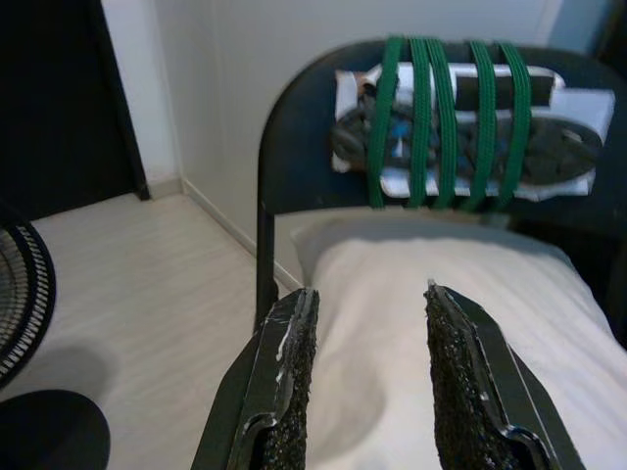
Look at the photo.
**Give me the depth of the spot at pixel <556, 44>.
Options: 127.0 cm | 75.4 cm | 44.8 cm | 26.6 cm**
44.8 cm

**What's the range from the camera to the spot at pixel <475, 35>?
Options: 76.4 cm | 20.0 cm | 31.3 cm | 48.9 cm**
48.9 cm

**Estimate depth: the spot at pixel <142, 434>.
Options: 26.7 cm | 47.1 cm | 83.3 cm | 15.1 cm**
83.3 cm

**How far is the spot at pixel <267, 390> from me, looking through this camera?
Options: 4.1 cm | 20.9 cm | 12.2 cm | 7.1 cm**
7.1 cm

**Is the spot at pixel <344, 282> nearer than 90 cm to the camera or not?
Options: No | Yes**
Yes

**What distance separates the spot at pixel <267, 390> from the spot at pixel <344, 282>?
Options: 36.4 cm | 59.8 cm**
36.4 cm

